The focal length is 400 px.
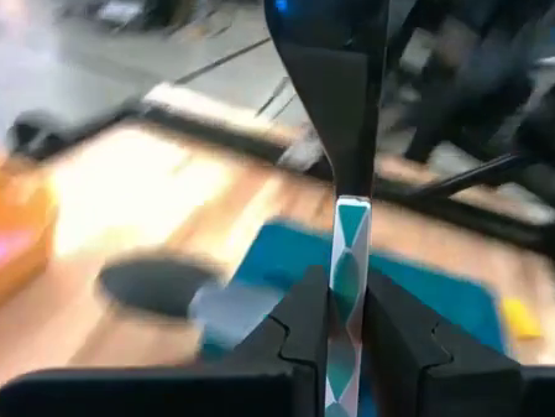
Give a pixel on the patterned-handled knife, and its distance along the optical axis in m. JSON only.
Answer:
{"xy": [346, 297], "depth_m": 0.090}

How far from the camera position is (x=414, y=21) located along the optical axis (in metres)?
0.208

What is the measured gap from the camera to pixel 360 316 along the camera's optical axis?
91 mm

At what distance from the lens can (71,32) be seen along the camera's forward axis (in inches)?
141.71

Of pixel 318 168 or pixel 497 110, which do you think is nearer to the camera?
pixel 497 110

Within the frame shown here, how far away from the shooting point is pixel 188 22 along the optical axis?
4439mm

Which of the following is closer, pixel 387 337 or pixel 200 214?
pixel 387 337

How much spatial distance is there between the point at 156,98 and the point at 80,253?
41.2cm

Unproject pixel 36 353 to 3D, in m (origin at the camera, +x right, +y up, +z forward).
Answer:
(-0.198, -0.120, 0.342)

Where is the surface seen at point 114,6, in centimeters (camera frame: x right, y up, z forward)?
(-157.2, 195.5, 400.6)

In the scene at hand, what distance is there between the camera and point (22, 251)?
365mm

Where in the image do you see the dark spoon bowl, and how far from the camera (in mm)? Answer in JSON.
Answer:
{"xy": [155, 285], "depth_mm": 319}

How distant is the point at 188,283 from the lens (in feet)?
1.053

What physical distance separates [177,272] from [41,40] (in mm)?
3759

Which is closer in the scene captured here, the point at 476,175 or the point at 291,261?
the point at 291,261

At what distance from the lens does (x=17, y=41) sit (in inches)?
126.01

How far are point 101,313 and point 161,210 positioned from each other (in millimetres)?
171

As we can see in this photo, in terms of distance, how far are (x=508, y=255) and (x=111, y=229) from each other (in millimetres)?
554

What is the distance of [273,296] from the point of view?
33.7 centimetres
